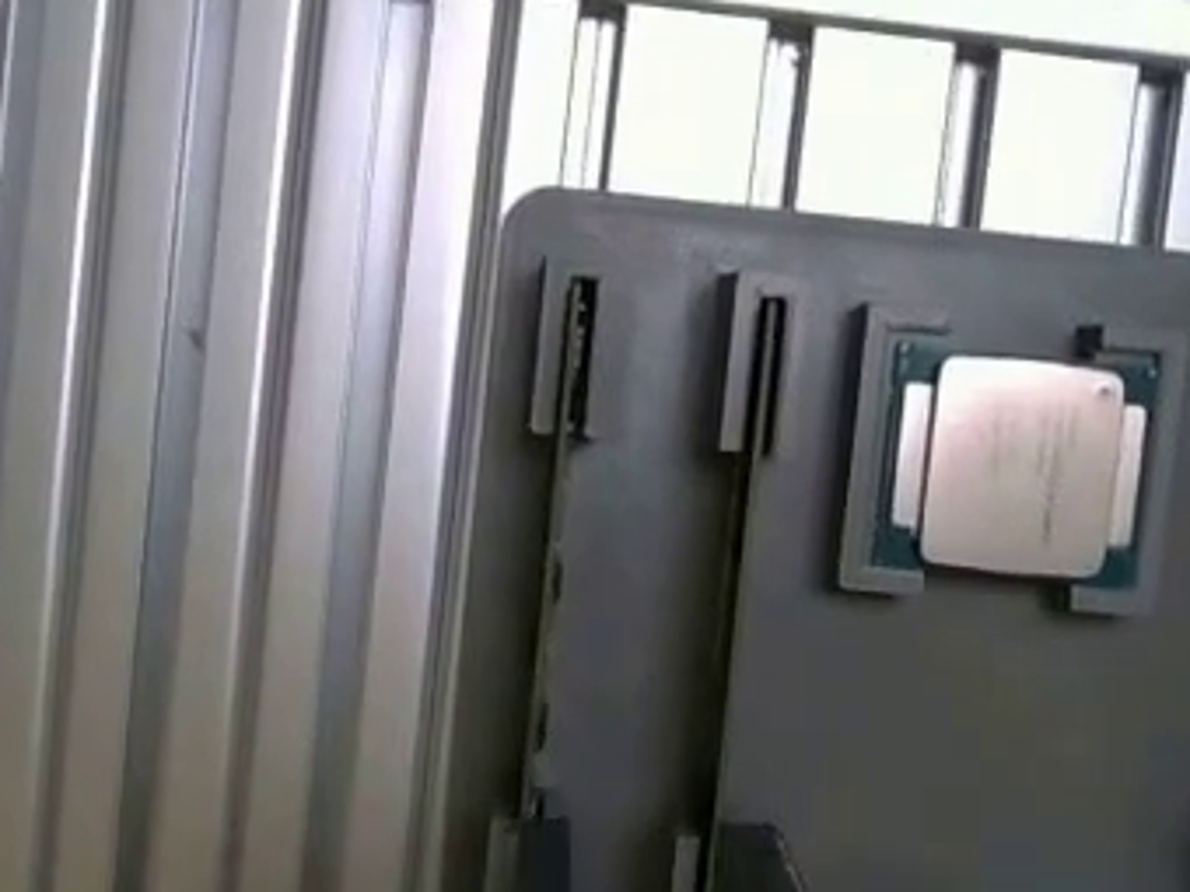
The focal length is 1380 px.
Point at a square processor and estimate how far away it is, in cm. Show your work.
Location: (1027, 432)
Opposite edges: (1009, 571), (1035, 363)
Span in the image = sqrt((1035 - 1009)^2 + (571 - 363)^2) = 210 px
Real span ≈ 4.1 cm
Depth = focal length * real span / span in the image = 1380 * 4.1 / 210 = 26.9 cm
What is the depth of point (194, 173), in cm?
29.3
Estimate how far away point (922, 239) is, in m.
0.283
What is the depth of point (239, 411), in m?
0.291
